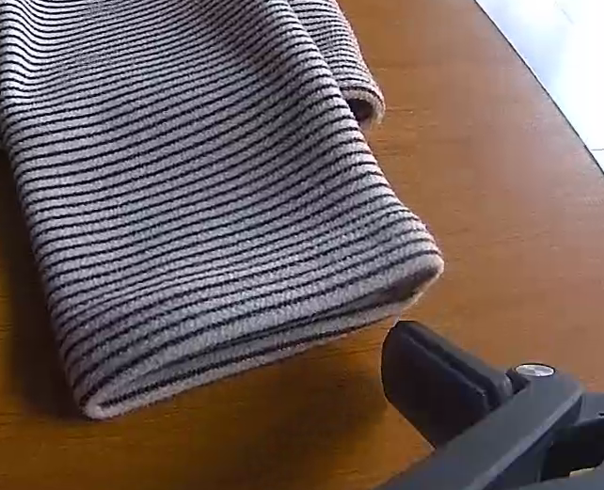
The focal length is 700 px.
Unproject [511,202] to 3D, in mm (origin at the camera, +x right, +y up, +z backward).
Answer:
(65, 12, -211)

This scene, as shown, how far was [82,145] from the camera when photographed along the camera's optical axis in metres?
0.189

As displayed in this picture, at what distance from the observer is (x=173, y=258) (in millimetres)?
163

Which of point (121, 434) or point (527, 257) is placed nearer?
point (121, 434)

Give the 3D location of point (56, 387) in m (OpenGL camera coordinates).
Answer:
(-0.055, -0.034, -0.154)

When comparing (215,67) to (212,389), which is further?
(215,67)

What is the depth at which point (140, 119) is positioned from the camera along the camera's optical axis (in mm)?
195

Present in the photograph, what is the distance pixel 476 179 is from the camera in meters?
0.216

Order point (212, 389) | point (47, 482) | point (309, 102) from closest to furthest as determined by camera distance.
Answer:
point (47, 482) → point (212, 389) → point (309, 102)

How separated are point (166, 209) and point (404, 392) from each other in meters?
0.078

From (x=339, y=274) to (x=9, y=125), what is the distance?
4.16 inches

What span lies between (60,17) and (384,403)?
0.565 ft

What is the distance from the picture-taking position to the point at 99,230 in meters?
0.170

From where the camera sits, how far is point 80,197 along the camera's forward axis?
17.7cm

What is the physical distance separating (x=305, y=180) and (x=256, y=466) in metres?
0.073

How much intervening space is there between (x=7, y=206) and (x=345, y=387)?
0.106m

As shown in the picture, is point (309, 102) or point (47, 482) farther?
point (309, 102)

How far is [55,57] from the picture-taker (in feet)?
0.708

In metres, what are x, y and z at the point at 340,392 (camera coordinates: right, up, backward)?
(0.010, -0.034, -0.162)

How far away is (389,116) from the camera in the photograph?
0.233 meters

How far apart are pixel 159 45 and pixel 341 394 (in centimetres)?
12.8

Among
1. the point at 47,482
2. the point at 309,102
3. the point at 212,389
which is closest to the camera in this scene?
the point at 47,482

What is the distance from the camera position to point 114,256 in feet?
0.540
